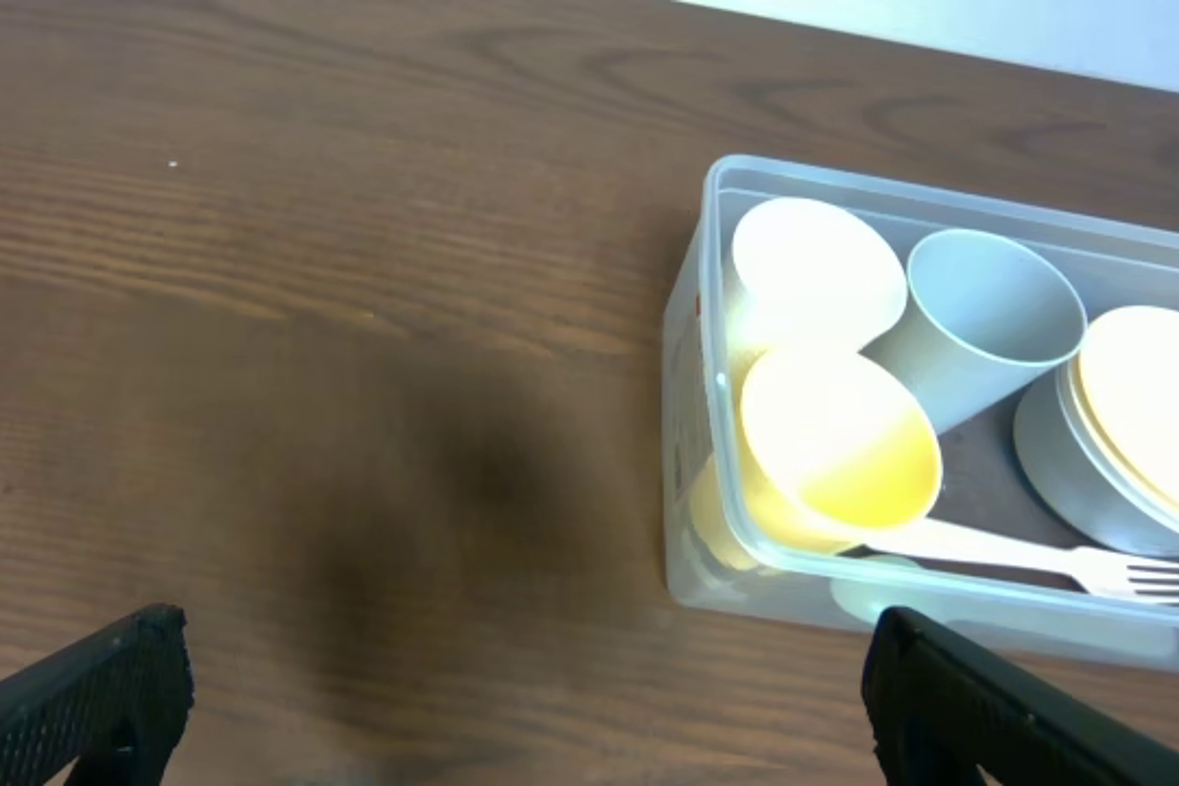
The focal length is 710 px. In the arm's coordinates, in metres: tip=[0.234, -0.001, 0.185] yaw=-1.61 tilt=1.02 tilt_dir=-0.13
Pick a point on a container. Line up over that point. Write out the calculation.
Container: at (1140, 636)
Where the gripper would land: (434, 763)
Offset right in the picture ≈ 0.255 m
Offset up in the picture ≈ 0.042 m
Picture right, in the arm's axes = (cos(yaw), sin(yaw)) = (cos(-1.61), sin(-1.61)) = (-0.039, -0.999)
Picture up, in the arm's axes = (-sin(yaw), cos(yaw)) = (0.999, -0.039)
Move = offset right × picture right + offset up × picture up = 0.255 × (-0.039, -0.999) + 0.042 × (0.999, -0.039) = (0.032, -0.256) m
Target = tip + move = (0.234, -0.001) + (0.032, -0.256) = (0.266, -0.257) m
Length of the move = √(0.032² + (-0.256)²) = 0.258 m
Lined up before moving (within 0.02 m)? 0.258 ≥ 0.02, so no
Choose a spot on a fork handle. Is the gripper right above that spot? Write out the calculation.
Fork handle: at (946, 542)
Where the gripper would land: (434, 763)
Offset right in the picture ≈ 0.234 m
Offset up in the picture ≈ 0.096 m
Picture right, in the arm's axes = (cos(yaw), sin(yaw)) = (cos(-1.61), sin(-1.61)) = (-0.039, -0.999)
Picture up, in the arm's axes = (-sin(yaw), cos(yaw)) = (0.999, -0.039)
Move = offset right × picture right + offset up × picture up = 0.234 × (-0.039, -0.999) + 0.096 × (0.999, -0.039) = (0.087, -0.238) m
Target = tip + move = (0.234, -0.001) + (0.087, -0.238) = (0.321, -0.239) m
Length of the move = √(0.087² + (-0.238)²) = 0.253 m
Lined up (within 0.02 m)? 0.253 ≥ 0.02, so no
